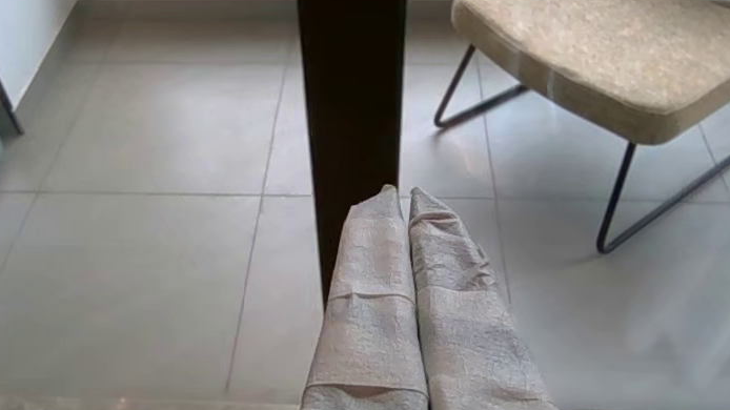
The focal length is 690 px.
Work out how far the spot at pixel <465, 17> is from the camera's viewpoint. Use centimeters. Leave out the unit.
159.4

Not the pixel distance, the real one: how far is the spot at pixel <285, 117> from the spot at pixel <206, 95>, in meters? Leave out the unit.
0.260

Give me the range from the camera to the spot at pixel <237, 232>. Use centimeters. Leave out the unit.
163.0

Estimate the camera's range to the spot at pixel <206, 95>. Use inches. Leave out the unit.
78.6

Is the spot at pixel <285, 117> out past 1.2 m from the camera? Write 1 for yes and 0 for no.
1

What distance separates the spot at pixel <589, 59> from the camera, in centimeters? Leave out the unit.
142.1

